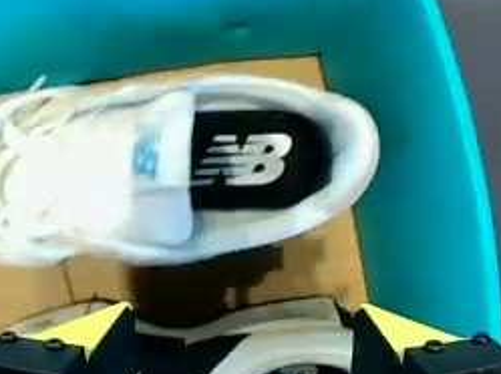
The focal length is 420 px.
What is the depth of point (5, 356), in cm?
6.8
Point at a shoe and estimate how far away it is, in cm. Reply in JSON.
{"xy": [149, 173], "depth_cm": 16.0}
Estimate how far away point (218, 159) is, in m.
0.24
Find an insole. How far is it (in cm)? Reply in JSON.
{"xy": [256, 157], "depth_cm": 24.5}
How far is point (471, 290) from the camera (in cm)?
18.5
